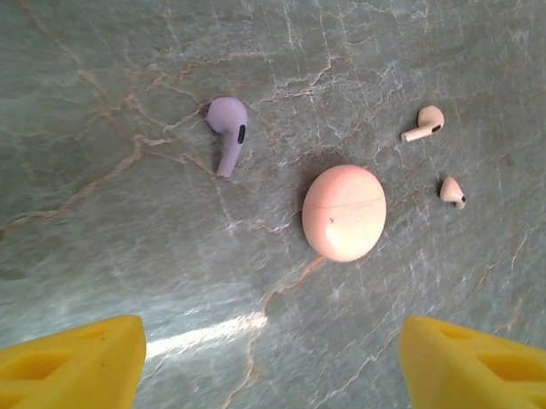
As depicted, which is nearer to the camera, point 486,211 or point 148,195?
point 148,195

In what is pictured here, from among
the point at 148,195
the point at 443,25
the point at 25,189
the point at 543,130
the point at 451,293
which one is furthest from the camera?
the point at 543,130

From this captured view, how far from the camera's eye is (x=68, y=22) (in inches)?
4.56

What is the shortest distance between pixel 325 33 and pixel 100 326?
164 mm

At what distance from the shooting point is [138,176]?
134 millimetres

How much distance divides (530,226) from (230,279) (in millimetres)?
314

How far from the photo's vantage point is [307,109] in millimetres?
174

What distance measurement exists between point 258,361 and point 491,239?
23.0 cm

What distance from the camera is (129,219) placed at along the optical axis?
0.133m

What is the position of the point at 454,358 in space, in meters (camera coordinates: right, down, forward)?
(0.037, 0.031, 0.070)

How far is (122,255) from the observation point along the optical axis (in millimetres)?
133

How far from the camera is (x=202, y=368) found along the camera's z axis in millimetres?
157

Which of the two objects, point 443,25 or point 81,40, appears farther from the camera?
point 443,25

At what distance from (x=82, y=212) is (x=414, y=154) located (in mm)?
192

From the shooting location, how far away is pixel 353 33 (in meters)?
0.186

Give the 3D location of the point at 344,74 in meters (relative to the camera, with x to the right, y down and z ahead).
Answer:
(0.038, -0.069, 0.185)

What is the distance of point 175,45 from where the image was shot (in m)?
0.136

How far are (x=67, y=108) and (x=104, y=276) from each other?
0.062m

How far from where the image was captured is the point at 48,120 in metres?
0.116

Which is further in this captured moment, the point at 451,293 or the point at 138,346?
the point at 451,293

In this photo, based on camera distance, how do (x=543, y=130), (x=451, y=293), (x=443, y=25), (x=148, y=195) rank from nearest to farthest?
(x=148, y=195) → (x=443, y=25) → (x=451, y=293) → (x=543, y=130)

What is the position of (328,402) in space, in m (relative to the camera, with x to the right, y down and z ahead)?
(0.033, 0.117, 0.204)

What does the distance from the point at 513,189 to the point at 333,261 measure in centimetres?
21.2
